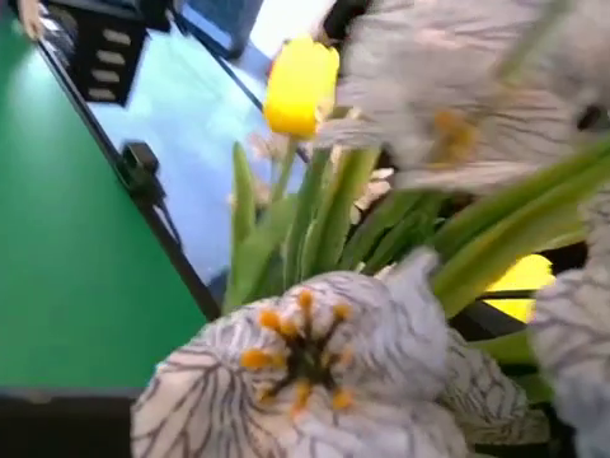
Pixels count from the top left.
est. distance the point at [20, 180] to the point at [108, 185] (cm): 8.9
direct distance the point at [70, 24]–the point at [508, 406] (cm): 93.6
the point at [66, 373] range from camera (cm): 36.7
